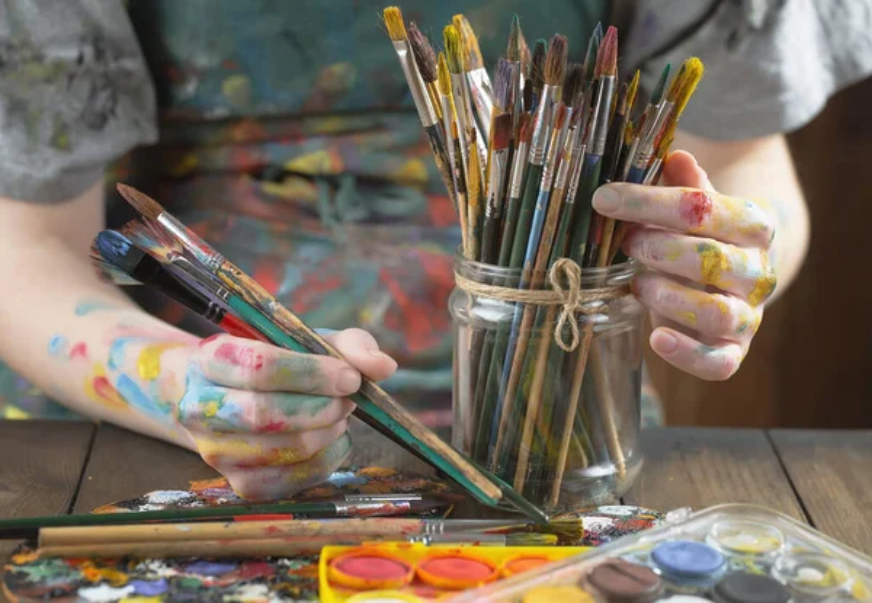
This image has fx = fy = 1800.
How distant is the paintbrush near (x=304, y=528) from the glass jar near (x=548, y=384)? ~13.5 cm
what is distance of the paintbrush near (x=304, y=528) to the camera ~78.7 cm
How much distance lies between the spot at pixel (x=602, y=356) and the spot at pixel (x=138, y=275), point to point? ~22.0 cm
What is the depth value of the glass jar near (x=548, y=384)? ~83.6 cm
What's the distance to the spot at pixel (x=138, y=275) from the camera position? ~81.3 cm
